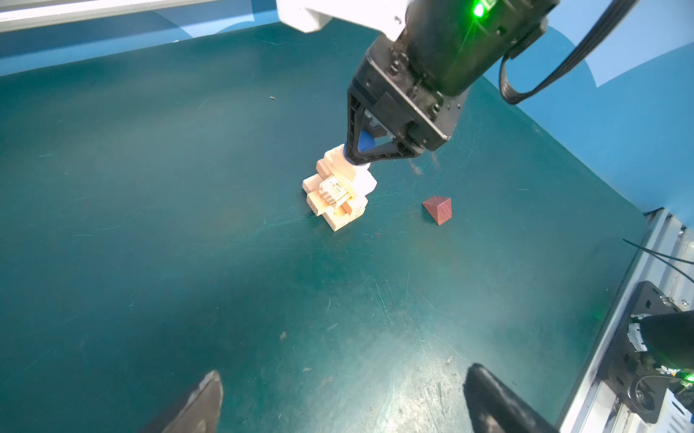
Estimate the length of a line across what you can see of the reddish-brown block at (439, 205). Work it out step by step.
Physical span ≈ 3.8 cm
Endpoints: (433, 196), (448, 219)
Apparent span = √((448 − 433)² + (219 − 196)²) = 27 px
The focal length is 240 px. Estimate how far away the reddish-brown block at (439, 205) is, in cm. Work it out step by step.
Depth = focal length × physical span / apparent span = 240 × 3.8 / 27 = 33.8 cm
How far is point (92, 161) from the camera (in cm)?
28.1
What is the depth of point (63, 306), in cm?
22.2
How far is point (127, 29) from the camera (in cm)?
34.7
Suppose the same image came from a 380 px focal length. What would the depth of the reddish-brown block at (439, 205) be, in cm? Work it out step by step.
Depth = focal length × physical span / apparent span = 380 × 3.8 / 27 = 53.5 cm
